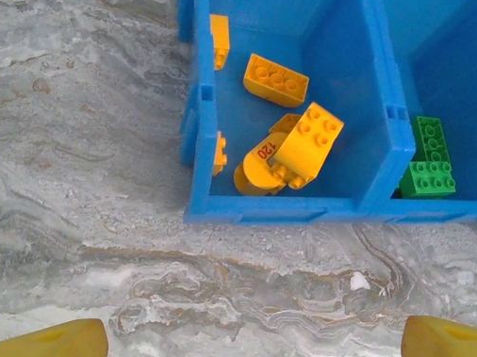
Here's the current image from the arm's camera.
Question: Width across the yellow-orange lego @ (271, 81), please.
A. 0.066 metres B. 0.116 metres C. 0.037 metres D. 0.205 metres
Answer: C

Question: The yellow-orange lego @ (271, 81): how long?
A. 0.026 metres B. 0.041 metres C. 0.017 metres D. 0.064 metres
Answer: D

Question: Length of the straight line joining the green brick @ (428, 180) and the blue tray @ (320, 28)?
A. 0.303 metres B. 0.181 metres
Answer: B

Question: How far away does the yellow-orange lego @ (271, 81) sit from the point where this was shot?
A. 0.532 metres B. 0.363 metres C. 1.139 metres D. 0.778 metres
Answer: B

